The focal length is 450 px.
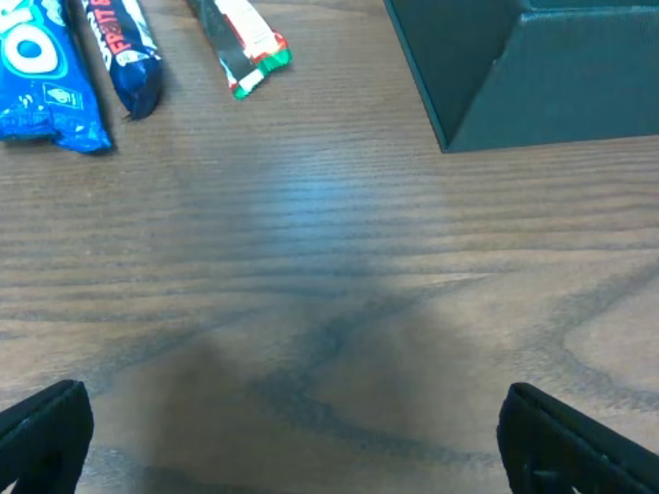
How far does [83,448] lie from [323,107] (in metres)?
0.197

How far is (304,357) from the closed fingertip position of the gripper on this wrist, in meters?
0.084

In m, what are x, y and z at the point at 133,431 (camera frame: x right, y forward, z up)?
(-0.072, 0.157, -0.068)

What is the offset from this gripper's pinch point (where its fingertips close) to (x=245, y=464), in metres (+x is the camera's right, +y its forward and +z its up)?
(-0.021, 0.063, -0.044)

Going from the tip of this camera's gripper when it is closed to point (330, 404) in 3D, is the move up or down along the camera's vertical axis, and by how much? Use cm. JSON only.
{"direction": "down", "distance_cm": 2.6}

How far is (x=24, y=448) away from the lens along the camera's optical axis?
0.228 ft

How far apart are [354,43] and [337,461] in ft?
0.743

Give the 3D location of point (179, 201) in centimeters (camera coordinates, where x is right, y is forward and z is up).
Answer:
(-7.0, 20.3, 2.2)

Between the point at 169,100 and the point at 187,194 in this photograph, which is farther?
the point at 169,100

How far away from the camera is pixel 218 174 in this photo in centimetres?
21.3

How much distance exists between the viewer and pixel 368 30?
10.81 inches

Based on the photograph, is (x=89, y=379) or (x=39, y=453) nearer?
(x=39, y=453)

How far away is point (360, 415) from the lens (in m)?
0.171

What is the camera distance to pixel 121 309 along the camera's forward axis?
0.177m

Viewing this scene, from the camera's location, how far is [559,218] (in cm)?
22.6

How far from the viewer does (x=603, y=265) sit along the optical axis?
21.6 cm

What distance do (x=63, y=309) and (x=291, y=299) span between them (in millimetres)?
94

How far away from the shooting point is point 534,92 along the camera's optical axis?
19.2 centimetres

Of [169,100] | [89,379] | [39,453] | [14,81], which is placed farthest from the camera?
[169,100]

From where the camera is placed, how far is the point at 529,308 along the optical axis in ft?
0.660

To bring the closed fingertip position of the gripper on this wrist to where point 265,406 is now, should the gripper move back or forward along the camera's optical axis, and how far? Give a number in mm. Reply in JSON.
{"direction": "forward", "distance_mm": 73}

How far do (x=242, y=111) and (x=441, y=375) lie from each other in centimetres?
16.1

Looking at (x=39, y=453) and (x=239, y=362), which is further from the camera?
(x=239, y=362)

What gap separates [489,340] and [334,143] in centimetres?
11.9

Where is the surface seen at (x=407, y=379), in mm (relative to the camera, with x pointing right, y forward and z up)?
(30, 180, -53)

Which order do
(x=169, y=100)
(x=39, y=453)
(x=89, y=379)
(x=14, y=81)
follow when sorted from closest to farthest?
(x=39, y=453) < (x=89, y=379) < (x=14, y=81) < (x=169, y=100)

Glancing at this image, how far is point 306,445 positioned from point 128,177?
0.144 m
